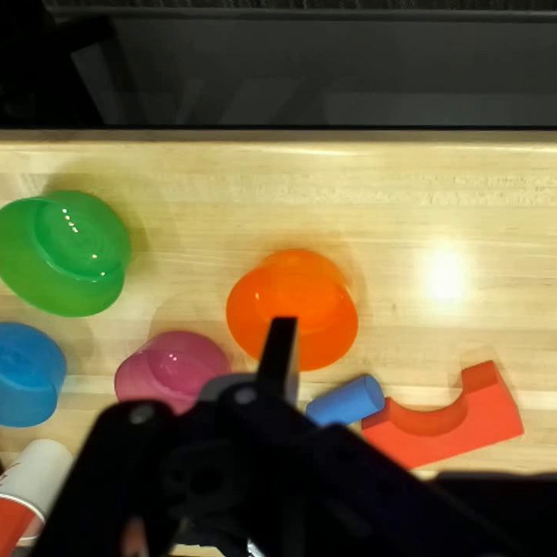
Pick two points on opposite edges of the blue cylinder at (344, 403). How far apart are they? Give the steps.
Physical size ≈ 3.7 cm
Opposite edges: (337, 388), (353, 422)
Size in the image = √((353 - 337)² + (422 - 388)²) = 38 px
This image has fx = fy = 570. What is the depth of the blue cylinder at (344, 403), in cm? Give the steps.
Depth = focal length · physical size / size in the image = 570 · 3.7 / 38 = 55.5 cm
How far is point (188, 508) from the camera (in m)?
0.113
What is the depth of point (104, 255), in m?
0.532
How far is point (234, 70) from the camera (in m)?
1.379
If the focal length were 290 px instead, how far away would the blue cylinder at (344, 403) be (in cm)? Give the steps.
Depth = focal length · physical size / size in the image = 290 · 3.7 / 38 = 28.2 cm
